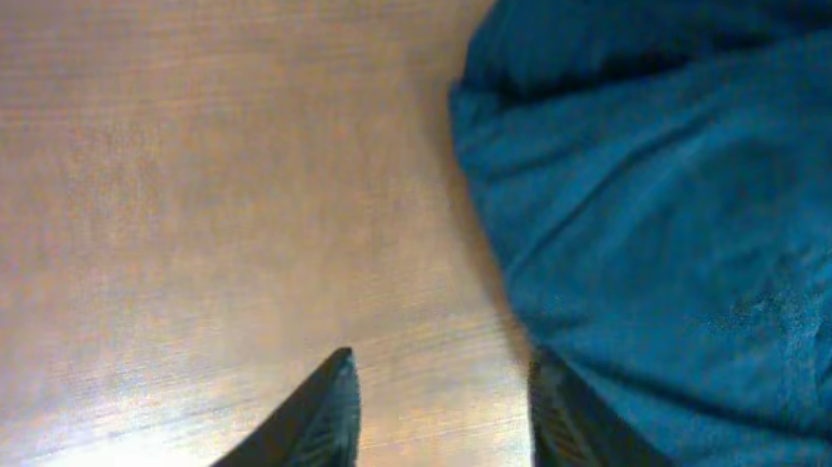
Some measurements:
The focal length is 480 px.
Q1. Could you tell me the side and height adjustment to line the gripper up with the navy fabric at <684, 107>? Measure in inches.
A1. right by 5.3 inches, then up by 0.1 inches

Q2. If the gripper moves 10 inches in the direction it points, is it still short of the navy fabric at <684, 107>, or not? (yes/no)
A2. no

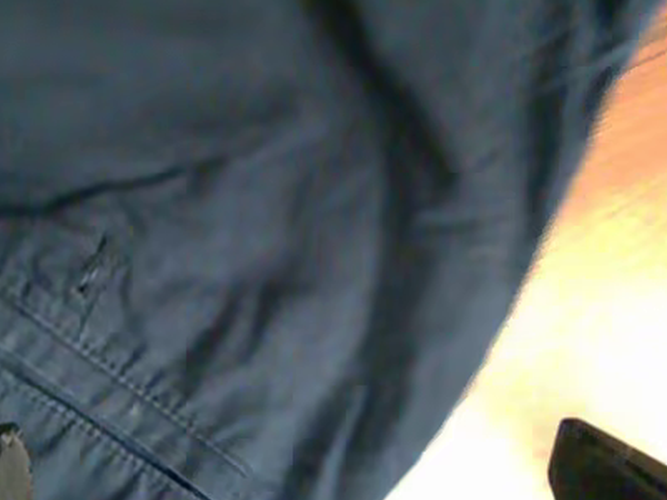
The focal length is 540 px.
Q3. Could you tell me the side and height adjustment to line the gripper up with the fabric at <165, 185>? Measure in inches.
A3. left by 1.6 inches, then up by 0.7 inches

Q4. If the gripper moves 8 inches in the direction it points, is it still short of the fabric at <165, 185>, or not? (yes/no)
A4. no

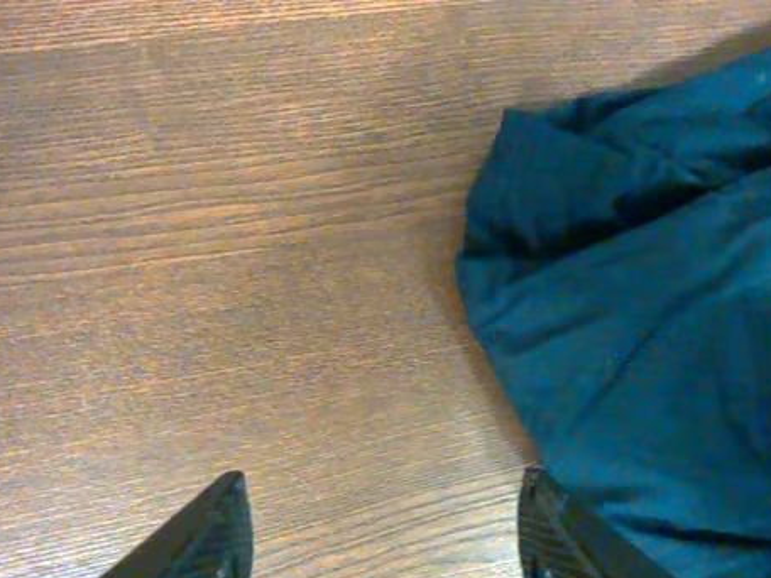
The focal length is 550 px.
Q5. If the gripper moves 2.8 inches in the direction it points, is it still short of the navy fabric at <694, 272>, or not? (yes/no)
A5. yes

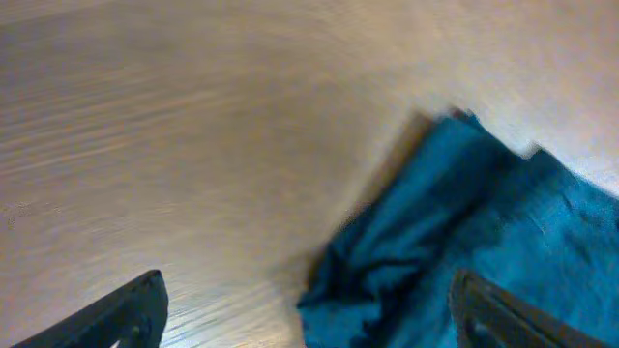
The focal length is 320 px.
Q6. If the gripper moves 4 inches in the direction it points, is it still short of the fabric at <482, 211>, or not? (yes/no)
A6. yes

